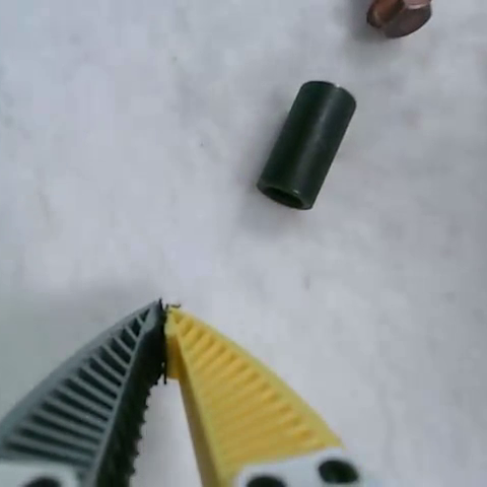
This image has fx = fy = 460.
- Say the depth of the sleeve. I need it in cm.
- Close to 13 cm.
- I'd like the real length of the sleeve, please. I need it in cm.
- My estimate is 4 cm.
